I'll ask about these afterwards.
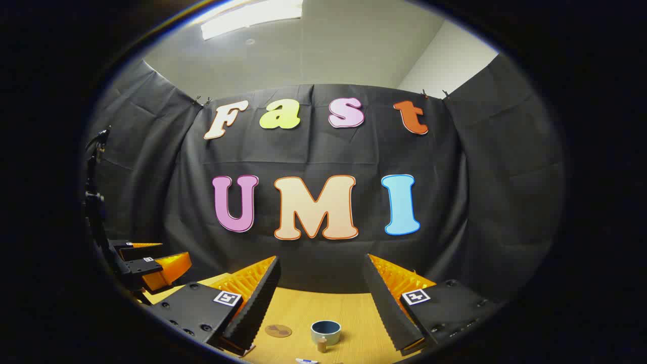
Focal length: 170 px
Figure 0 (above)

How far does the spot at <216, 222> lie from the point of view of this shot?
699 millimetres.
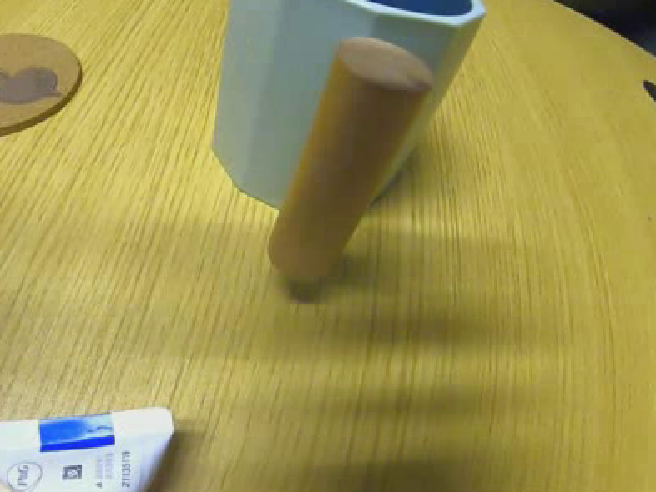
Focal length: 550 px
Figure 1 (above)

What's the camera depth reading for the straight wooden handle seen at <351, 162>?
123 millimetres.
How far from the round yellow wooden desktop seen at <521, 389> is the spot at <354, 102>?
142 millimetres.
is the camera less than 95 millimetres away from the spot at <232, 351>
No.
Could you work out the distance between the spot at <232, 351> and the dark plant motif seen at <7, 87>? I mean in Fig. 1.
166 millimetres.
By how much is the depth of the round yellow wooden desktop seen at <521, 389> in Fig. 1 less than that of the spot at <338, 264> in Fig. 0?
470 millimetres.
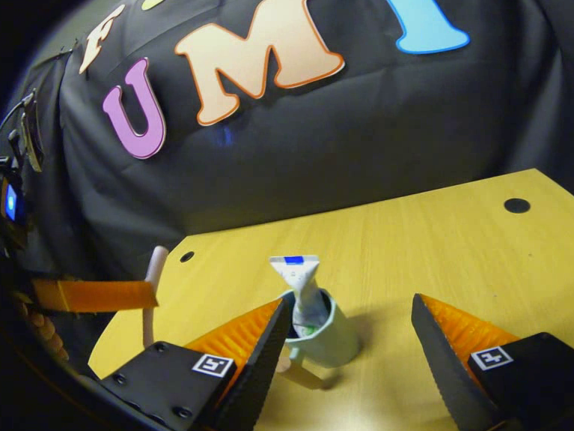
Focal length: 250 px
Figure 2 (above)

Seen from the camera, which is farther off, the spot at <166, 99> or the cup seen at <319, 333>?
The spot at <166, 99>.
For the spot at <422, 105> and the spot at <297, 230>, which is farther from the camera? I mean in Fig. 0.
The spot at <422, 105>.
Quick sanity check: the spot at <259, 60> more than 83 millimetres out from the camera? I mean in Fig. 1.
Yes.
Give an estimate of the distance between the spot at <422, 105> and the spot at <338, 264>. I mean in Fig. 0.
1441 millimetres.
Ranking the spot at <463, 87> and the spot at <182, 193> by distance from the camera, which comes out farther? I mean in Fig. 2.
The spot at <182, 193>.
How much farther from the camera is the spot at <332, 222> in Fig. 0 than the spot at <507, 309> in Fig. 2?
535 millimetres.
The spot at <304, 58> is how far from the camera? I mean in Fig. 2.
420 millimetres.
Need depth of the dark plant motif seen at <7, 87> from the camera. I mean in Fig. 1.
199 millimetres.
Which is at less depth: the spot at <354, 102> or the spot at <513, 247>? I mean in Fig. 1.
The spot at <354, 102>.
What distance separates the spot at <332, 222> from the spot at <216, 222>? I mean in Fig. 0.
610 millimetres.
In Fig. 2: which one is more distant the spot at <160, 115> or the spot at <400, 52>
The spot at <160, 115>.
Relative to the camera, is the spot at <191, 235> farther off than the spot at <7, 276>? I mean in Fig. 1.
Yes.
